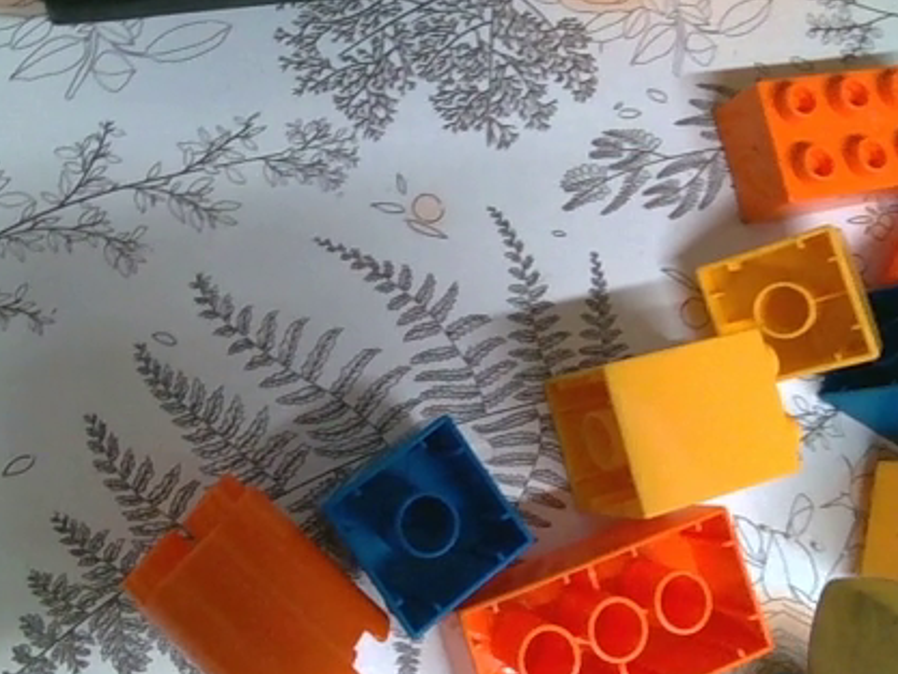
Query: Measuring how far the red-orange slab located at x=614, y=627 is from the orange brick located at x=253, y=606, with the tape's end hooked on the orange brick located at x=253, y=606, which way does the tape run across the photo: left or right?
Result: Right
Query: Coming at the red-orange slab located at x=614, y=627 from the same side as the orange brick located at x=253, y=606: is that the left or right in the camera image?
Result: Left
